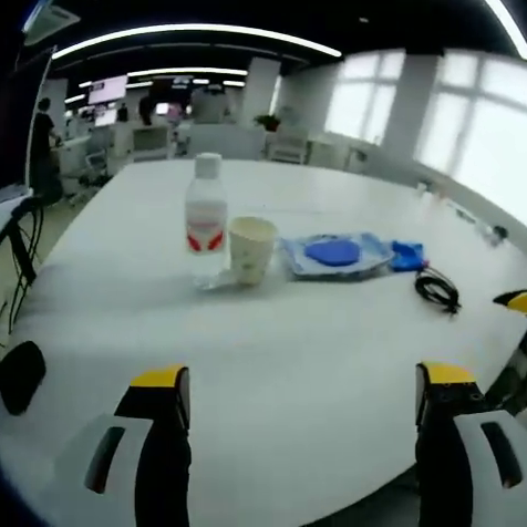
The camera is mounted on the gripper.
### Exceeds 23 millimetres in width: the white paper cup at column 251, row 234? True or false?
true

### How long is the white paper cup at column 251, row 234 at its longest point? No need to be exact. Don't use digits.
ninety-eight millimetres

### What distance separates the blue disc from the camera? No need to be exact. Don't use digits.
four hundred thirty-one millimetres

